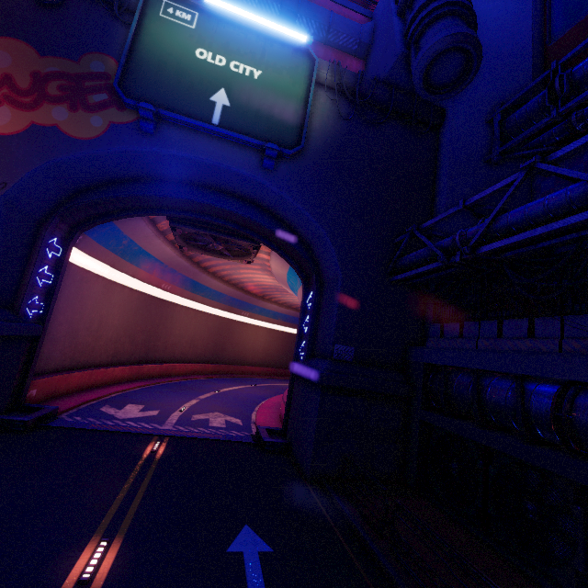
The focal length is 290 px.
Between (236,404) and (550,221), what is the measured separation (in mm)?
21698

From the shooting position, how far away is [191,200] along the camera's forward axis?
14.8 m

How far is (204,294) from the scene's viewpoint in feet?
115

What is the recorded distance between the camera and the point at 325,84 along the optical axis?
46.1 feet

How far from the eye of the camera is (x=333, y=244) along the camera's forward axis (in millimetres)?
13531

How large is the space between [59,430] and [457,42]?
22.6 meters

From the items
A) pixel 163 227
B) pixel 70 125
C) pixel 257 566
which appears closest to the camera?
pixel 257 566

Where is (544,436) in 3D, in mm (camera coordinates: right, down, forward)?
(7005, 3998, 8227)

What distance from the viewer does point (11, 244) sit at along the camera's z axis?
11.4m

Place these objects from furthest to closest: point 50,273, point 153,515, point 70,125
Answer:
1. point 50,273
2. point 70,125
3. point 153,515

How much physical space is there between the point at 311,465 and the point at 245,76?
54.1ft

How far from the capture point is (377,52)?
53.7 ft

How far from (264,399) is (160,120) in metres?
22.8

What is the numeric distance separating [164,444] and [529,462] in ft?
42.8

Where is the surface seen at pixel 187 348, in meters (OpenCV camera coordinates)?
(-12.43, 6.40, 34.44)

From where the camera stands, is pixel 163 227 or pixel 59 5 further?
pixel 163 227

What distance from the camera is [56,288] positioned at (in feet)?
47.8

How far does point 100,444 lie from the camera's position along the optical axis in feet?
38.5

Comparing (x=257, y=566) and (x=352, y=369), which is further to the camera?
(x=352, y=369)

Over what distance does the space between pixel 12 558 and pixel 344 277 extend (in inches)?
492

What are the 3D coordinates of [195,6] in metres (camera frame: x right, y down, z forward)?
(-4.27, -12.42, 12.72)

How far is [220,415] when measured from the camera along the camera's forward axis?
1894cm

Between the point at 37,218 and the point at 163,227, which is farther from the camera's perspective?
the point at 163,227
